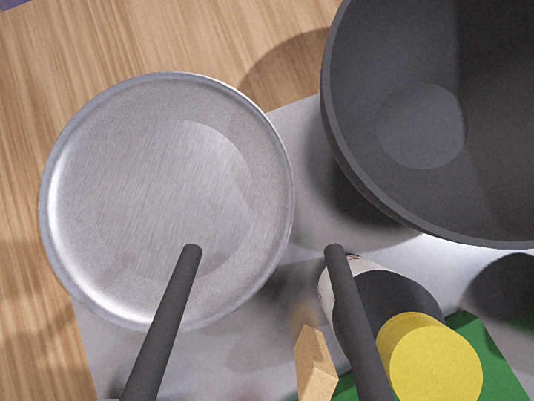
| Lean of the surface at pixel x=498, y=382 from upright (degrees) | 90° |
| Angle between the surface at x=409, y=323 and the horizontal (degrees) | 90° |
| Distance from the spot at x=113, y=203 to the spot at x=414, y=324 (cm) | 22 centimetres |
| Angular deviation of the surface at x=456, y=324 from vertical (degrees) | 1° |
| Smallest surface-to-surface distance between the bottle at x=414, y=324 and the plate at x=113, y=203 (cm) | 3 centimetres |
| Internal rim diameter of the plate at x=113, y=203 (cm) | 20 centimetres |
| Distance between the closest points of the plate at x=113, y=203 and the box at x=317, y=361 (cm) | 5 centimetres |
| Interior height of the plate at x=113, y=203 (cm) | 2 centimetres |
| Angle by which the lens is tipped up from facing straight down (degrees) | 6° |
